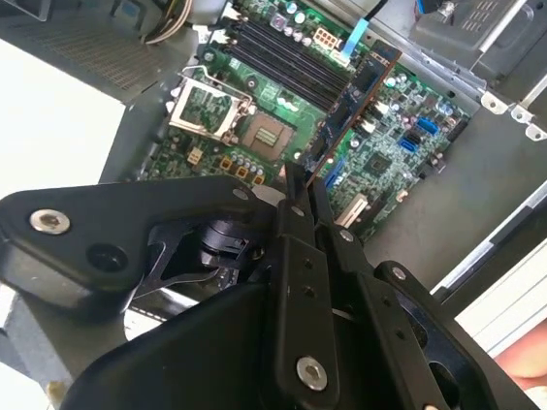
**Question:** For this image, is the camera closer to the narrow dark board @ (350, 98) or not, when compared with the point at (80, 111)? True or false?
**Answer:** true

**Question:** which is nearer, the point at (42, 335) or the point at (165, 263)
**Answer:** the point at (42, 335)

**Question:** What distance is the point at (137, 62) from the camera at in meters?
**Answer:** ~0.280 meters

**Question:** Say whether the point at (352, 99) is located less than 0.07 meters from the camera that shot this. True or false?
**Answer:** false

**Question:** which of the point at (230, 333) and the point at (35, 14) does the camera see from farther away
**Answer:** the point at (35, 14)

